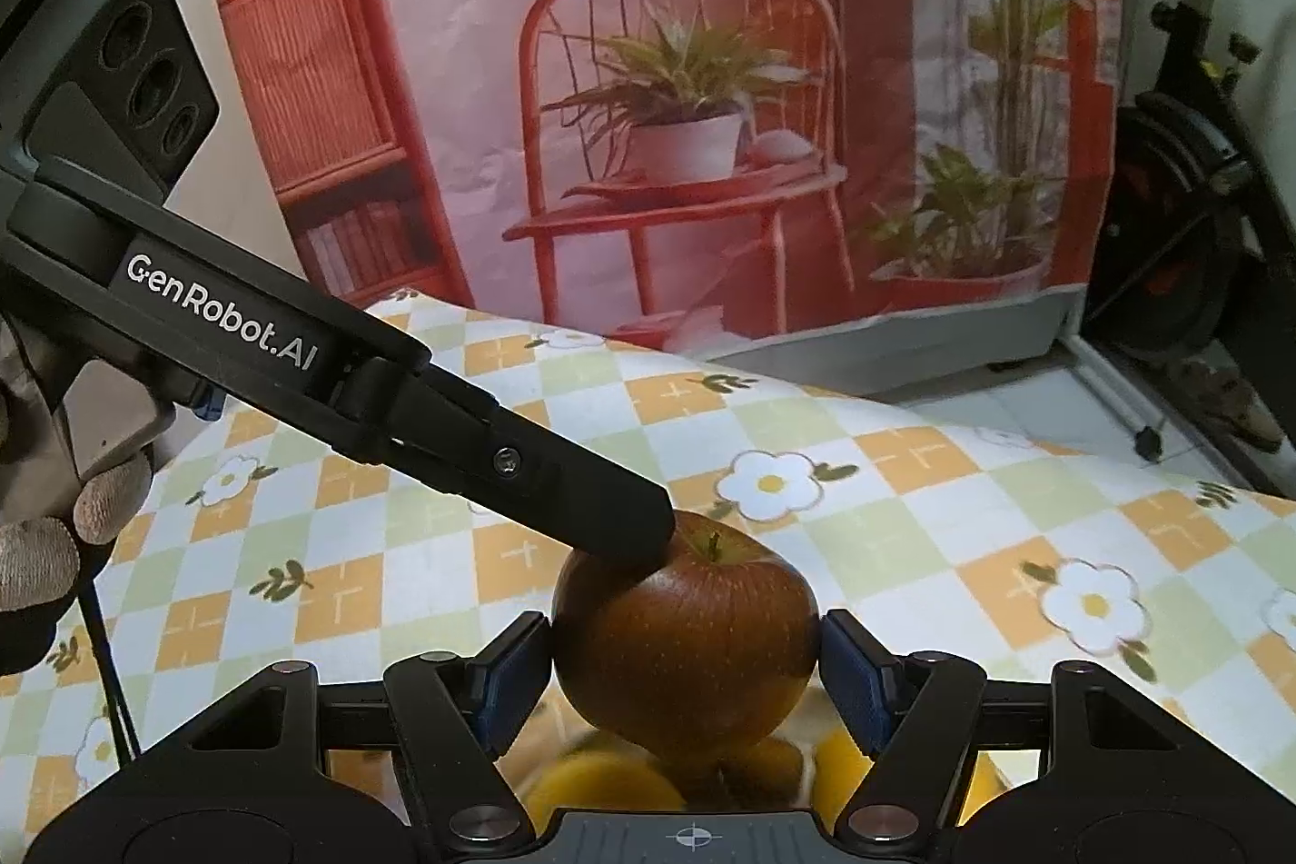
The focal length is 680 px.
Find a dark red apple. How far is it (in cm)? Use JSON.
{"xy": [688, 660], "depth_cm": 12.9}
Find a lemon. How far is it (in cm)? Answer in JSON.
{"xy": [598, 779], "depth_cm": 19.2}
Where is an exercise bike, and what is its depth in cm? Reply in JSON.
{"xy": [1198, 254], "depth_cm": 83.0}
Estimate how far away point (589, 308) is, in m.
0.898
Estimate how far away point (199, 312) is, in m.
0.074
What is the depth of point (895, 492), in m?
0.344
